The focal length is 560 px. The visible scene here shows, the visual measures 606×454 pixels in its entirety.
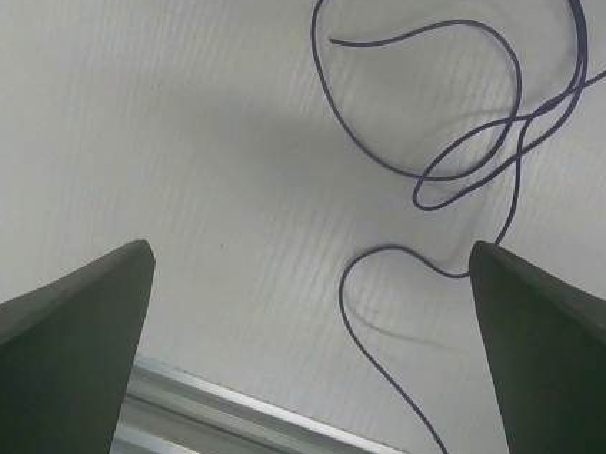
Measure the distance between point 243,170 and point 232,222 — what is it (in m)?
0.026

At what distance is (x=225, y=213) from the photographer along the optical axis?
10.57 inches

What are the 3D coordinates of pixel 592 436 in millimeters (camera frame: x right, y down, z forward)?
(45, 32, 87)

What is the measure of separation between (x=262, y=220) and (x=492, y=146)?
0.363ft

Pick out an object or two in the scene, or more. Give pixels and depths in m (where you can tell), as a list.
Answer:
- table (26, 60): 0.264 m
- loose purple cable (582, 30)

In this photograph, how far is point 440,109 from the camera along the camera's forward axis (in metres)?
0.245

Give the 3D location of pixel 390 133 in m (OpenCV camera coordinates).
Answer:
(0.040, -0.043, 0.250)

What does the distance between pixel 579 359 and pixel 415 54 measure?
0.590 feet

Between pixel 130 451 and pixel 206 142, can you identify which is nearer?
pixel 206 142

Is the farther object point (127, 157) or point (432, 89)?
point (127, 157)

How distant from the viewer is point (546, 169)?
24.4 centimetres

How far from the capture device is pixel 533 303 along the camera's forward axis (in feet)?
0.353

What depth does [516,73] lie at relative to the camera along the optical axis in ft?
0.764

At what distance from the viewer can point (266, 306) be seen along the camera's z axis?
27.7 cm

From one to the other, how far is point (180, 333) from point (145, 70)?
0.130 m

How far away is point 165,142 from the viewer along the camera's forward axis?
264 millimetres

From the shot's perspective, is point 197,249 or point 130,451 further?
point 130,451

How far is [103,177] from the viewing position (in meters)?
0.273
